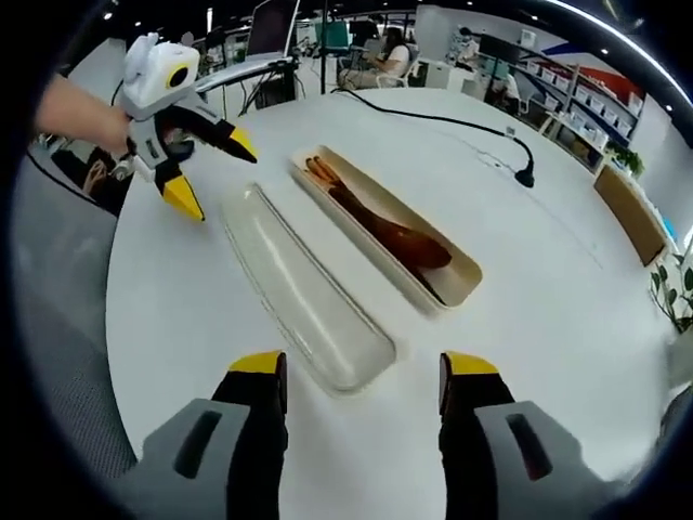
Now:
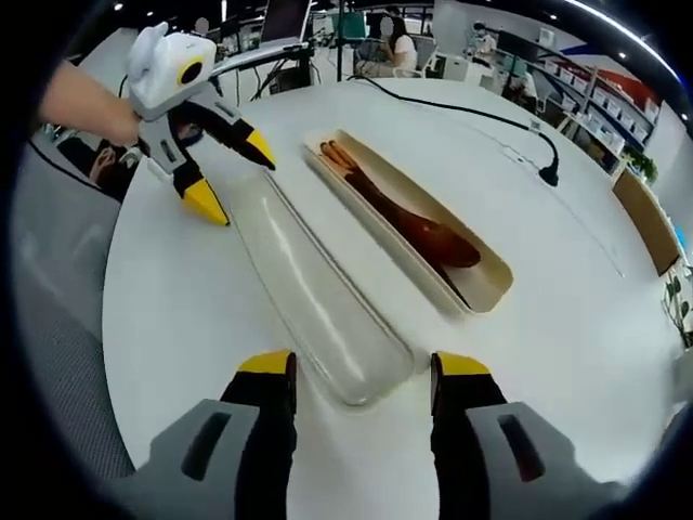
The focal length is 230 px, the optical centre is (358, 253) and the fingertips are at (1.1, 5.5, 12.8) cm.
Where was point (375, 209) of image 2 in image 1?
[355, 219]
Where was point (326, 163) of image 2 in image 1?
[311, 178]
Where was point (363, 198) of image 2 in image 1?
[345, 210]
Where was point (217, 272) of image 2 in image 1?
[214, 278]
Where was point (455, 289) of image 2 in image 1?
[429, 287]
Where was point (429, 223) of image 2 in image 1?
[404, 229]
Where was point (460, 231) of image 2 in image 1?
[433, 235]
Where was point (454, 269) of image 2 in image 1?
[428, 270]
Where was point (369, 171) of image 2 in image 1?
[351, 185]
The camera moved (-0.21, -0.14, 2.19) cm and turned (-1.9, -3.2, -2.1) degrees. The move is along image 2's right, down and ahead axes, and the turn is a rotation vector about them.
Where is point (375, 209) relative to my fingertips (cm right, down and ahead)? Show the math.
In image 1: (355, 219)
Lens distortion: small
Without the rotation = (355, 219) rotated by (1.9, 3.2, 2.1) degrees = (369, 211)
Disparity in x = 369 - 375 = -6 px, too small to triangulate
Estimated depth ≈ 17.7 cm
Right of the camera = (x - centre x) · depth / focal length = (375 - 358) · 17.7 / 230 = 1.3 cm
Down from the camera = (y - centre y) · depth / focal length = (209 - 253) · 17.7 / 230 = -3.4 cm
From the fingertips = (right, down, depth) - fingertips = (1.3, -3.4, 17.7) - (1.1, 5.5, 12.8) = (0.2, -8.9, 4.9) cm
Would closing now pinch that exact spot? no
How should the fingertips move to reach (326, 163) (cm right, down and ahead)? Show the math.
In image 1: (311, 178)
Lens distortion: small
Without the rotation = (311, 178) rotated by (1.9, 3.2, 2.1) degrees = (327, 169)
Disparity in y = 169 - 163 = 6 px, too small to triangulate
Estimated depth ≈ 20.9 cm
Right of the camera ≈ -3.1 cm
Down from the camera ≈ -8.8 cm
From the fingertips = (right, down, depth) - fingertips = (-3.1, -8.8, 20.9) - (1.1, 5.5, 12.8) = (-4.2, -14.3, 8.1) cm
Would closing now pinch that exact spot? no
